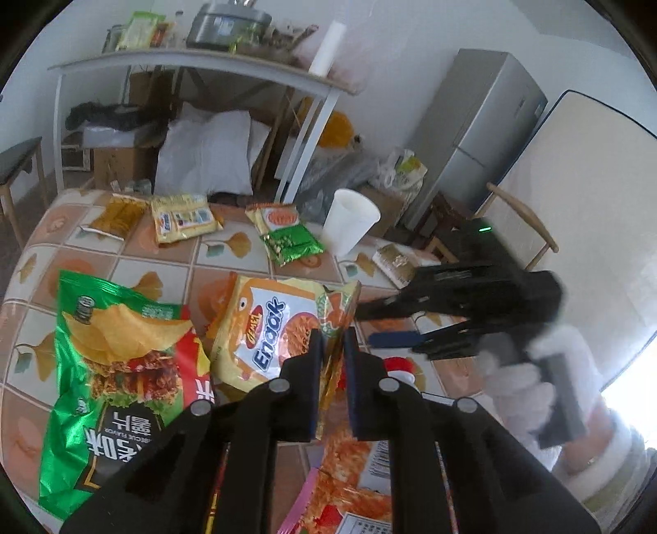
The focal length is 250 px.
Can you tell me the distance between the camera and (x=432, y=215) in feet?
4.95

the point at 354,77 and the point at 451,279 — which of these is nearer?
the point at 451,279

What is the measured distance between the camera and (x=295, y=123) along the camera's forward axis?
1319mm

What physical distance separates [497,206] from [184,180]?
6.328ft

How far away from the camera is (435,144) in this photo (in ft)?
5.13

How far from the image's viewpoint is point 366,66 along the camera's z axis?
1.936 feet

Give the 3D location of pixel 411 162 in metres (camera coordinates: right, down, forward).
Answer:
(0.614, -0.842, 1.677)

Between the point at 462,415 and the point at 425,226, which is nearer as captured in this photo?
the point at 462,415

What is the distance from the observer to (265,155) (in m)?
1.33

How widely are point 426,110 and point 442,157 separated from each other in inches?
22.70

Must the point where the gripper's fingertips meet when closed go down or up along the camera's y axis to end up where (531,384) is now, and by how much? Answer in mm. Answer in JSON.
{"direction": "down", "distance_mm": 41}

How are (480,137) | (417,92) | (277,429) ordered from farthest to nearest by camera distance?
(417,92), (480,137), (277,429)

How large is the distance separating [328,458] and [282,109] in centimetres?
160.0

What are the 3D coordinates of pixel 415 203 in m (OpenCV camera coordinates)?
(0.629, -0.525, 1.712)

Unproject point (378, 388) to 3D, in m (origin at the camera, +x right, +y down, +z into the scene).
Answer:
(0.016, 0.037, 0.077)

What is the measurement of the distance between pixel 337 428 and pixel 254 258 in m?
0.23

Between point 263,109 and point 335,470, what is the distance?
5.520ft

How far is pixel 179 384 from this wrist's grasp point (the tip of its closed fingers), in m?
0.11

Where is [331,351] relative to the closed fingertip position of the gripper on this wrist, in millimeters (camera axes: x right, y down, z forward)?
(2, 1, -12)

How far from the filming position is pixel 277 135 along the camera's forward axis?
1.31 meters

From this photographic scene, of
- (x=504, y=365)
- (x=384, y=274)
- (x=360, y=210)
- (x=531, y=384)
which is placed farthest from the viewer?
(x=384, y=274)

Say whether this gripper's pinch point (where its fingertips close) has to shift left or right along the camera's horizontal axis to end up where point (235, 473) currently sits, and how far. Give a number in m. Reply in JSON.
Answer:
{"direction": "left", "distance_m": 0.022}

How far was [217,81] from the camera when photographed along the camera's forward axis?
119.0 cm

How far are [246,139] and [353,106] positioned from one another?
38.58 inches

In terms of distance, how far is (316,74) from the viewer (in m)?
0.53

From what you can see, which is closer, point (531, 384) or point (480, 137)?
point (531, 384)

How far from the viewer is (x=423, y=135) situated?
1.70m
